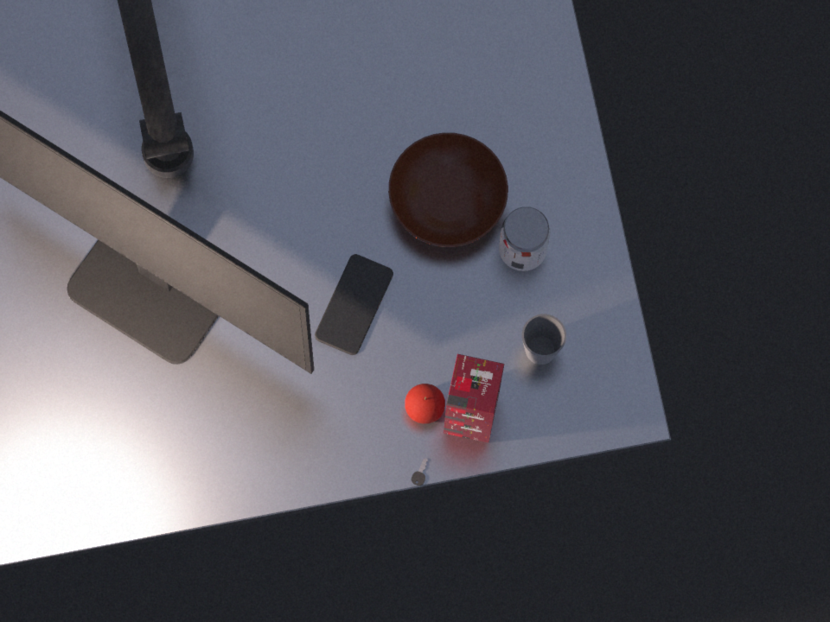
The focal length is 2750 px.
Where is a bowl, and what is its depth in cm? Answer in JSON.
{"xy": [448, 189], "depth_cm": 420.2}
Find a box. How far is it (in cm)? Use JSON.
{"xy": [473, 397], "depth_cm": 392.4}
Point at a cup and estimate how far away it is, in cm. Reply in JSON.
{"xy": [543, 338], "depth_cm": 414.1}
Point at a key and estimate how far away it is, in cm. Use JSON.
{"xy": [419, 474], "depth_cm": 408.4}
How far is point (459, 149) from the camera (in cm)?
419.9
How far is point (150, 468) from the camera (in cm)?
408.4
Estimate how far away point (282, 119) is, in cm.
423.3
